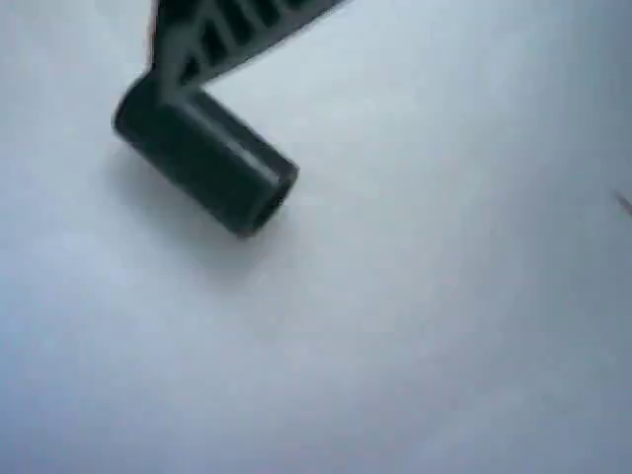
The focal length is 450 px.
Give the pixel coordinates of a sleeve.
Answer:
[208,163]

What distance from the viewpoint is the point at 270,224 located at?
22.3cm

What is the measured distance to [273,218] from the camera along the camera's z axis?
22.2 centimetres
